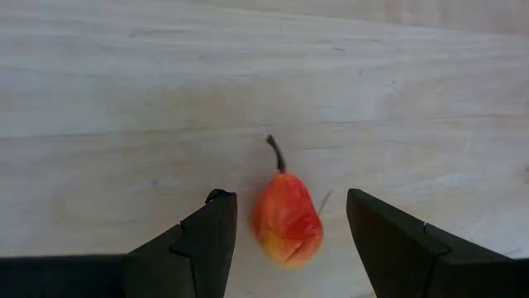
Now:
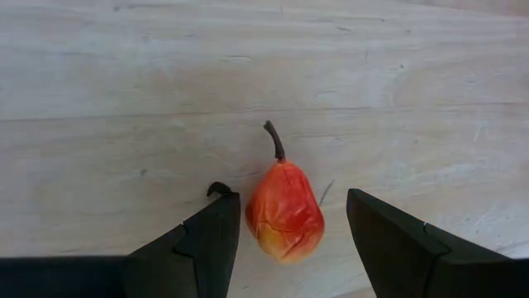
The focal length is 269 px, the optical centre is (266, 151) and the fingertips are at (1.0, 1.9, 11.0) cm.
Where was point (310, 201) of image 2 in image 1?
[310, 210]
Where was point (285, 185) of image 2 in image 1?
[286, 195]
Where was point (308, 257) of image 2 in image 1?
[309, 262]
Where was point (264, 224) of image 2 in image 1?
[267, 231]
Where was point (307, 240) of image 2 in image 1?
[307, 246]
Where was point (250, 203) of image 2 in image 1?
[254, 211]
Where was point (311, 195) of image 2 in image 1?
[310, 204]
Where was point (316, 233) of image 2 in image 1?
[316, 240]
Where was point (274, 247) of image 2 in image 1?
[277, 253]
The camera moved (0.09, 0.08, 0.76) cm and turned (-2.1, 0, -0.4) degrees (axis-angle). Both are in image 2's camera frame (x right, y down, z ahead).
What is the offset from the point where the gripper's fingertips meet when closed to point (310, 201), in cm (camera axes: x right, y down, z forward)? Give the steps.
In image 1: (310, 210)
Lens distortion: small
With the camera's turn undone = (310, 210) rotated by (2.1, 0, 0.4) degrees = (309, 200)
Parallax in x = 309 - 310 = -1 px, too small to triangulate
Depth ~ 9.7 cm
Right of the camera = (x - centre x) * depth / focal length = (310 - 266) * 9.7 / 269 = 1.6 cm
Down from the camera = (y - centre y) * depth / focal length = (201 - 151) * 9.7 / 269 = 1.8 cm
Offset = (right, down, depth) - fingertips = (1.6, 1.8, 9.7) - (1.0, 1.9, 11.0) = (0.6, -0.1, -1.3) cm
Would the fingertips close on that exact spot? yes
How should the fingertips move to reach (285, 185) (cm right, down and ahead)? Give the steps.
In image 1: (286, 195)
Lens distortion: small
With the camera's turn undone = (286, 195) rotated by (2.1, 0, 0.4) degrees = (286, 185)
Parallax in x = 286 - 285 = 1 px, too small to triangulate
Depth ~ 9.5 cm
Right of the camera = (x - centre x) * depth / focal length = (285 - 266) * 9.5 / 269 = 0.7 cm
Down from the camera = (y - centre y) * depth / focal length = (185 - 151) * 9.5 / 269 = 1.2 cm
Offset = (right, down, depth) - fingertips = (0.7, 1.2, 9.5) - (1.0, 1.9, 11.0) = (-0.3, -0.7, -1.5) cm
Would the fingertips close on that exact spot? maybe
